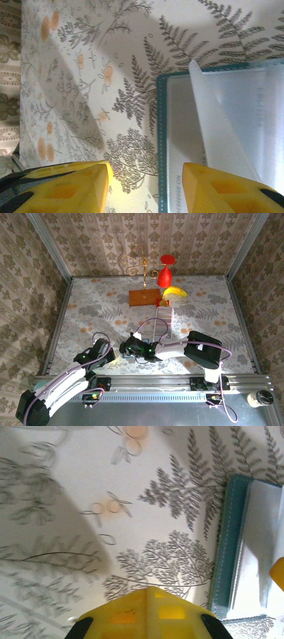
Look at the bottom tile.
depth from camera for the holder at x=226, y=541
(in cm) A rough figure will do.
11
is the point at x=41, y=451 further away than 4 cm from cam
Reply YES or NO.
YES.
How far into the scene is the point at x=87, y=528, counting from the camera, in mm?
87
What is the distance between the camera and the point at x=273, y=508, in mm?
122
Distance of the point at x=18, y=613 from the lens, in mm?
79
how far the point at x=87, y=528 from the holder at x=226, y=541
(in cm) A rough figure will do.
9
